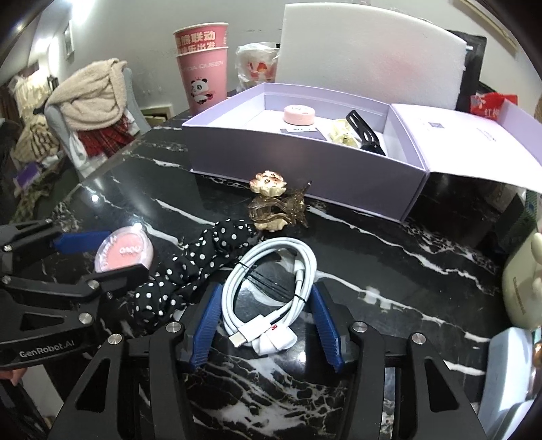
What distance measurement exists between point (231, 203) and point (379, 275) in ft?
0.44

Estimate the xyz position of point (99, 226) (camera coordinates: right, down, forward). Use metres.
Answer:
(-0.177, -0.005, 0.169)

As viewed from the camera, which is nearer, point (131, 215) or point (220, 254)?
point (220, 254)

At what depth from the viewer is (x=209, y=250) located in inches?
4.82

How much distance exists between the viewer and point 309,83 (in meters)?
0.31

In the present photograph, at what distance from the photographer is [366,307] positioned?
118 millimetres

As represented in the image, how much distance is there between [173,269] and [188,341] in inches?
2.10

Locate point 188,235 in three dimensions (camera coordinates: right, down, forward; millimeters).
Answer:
(-63, 3, 160)

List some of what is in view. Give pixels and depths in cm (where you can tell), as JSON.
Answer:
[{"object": "coiled white cable", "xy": [300, 271]}, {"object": "small pink round case", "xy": [300, 115], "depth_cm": 27.2}, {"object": "box lid", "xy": [474, 135]}, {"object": "open lilac box", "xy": [305, 179]}, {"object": "black polka-dot hair band", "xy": [190, 264]}, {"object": "black clip", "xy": [364, 132], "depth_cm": 23.5}]

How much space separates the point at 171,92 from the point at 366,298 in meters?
1.01

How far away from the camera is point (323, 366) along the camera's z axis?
0.318 ft

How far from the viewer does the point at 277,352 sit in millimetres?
104

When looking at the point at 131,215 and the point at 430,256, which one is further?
the point at 131,215

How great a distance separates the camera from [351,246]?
0.490ft

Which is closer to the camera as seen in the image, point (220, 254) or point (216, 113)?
point (220, 254)

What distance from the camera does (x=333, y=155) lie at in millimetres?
144

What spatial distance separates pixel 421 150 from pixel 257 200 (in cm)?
15.0

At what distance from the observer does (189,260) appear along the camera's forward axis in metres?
0.12
